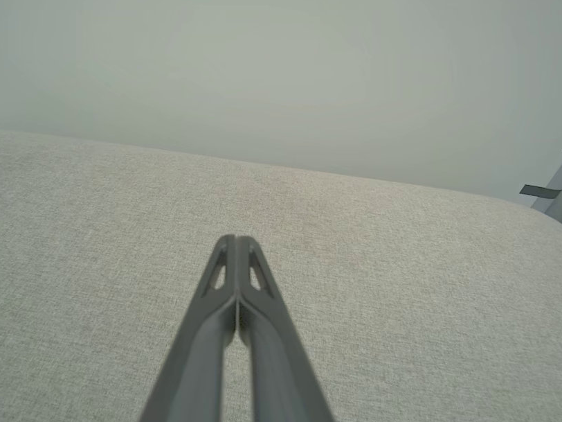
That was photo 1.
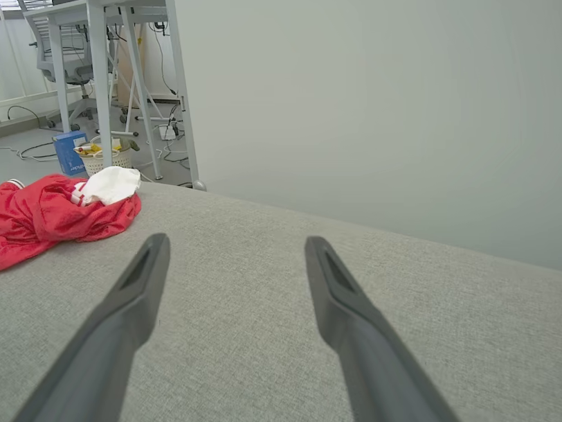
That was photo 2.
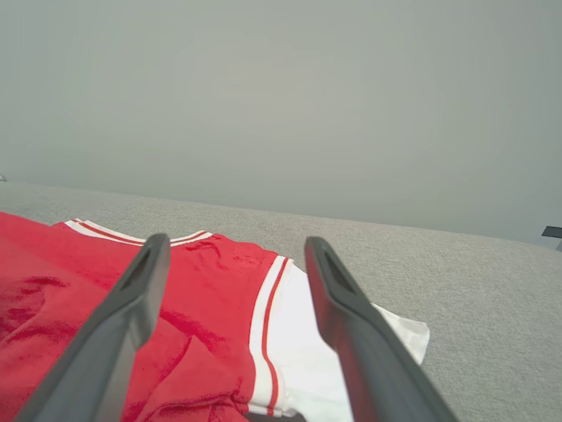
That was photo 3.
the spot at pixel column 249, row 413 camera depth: 20 centimeters
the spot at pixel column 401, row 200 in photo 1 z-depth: 43 centimeters
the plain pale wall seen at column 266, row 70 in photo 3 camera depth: 55 centimeters
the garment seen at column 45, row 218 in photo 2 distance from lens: 34 centimeters
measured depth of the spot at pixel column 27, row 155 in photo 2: 197 centimeters
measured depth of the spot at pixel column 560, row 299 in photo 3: 35 centimeters
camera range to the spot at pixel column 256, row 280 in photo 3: 30 centimeters
